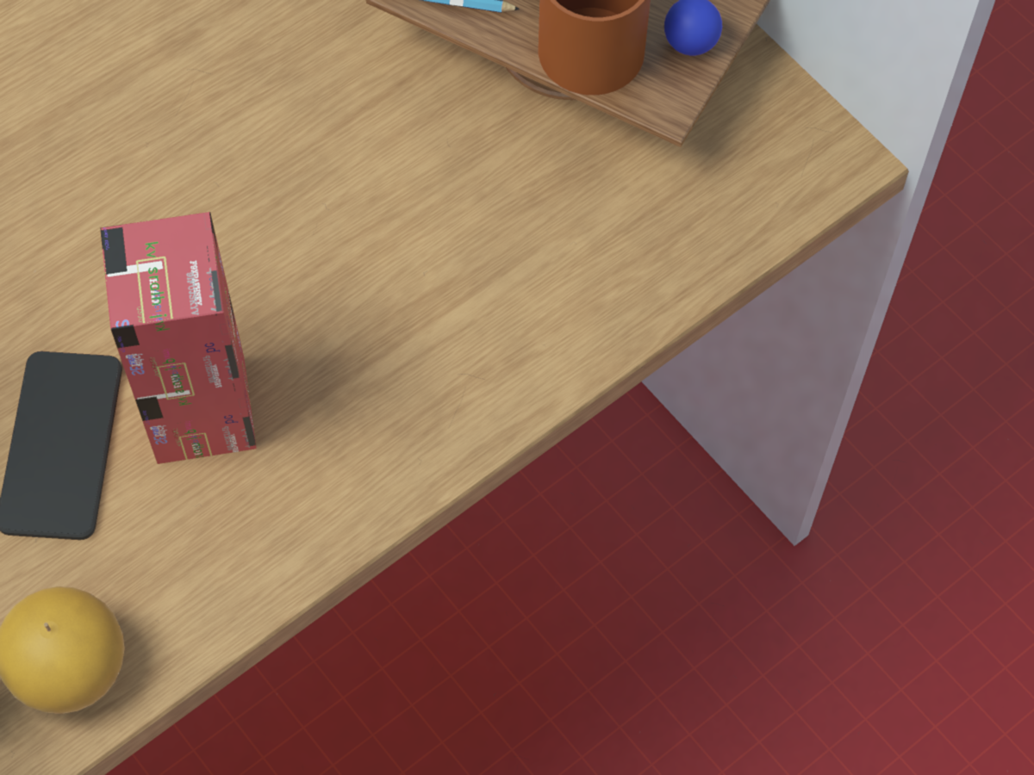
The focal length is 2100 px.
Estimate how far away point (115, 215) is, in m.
1.57
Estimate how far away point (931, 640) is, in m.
2.20
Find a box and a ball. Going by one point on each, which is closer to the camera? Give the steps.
Box: pixel (178, 336), depth ≈ 132.0 cm
Ball: pixel (693, 26), depth ≈ 152.7 cm
Depths: 132.0 < 152.7
Closer to the camera: box
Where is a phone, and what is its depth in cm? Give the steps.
Pixel: (59, 445)
Opposite edges: (12, 437), (108, 453)
Apparent size = √((108 − 12)² + (453 − 437)²) = 97 px
Physical size ≈ 6.9 cm
Distance = focal length × physical size / apparent size = 2100 × 6.9 / 97 = 149.4 cm
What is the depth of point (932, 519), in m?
2.26
